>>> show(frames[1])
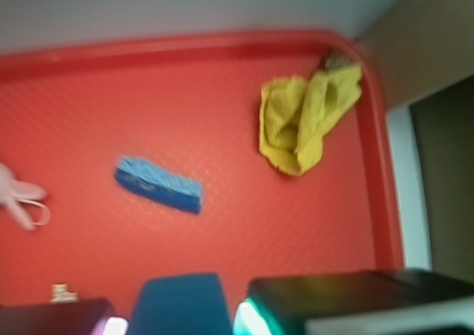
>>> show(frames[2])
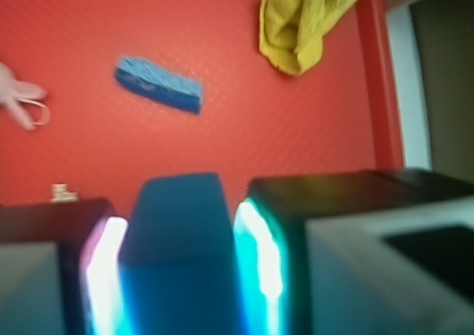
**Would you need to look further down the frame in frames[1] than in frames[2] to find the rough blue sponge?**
yes

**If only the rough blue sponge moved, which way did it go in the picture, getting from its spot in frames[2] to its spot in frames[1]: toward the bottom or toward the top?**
toward the bottom

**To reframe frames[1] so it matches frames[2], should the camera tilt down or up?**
down

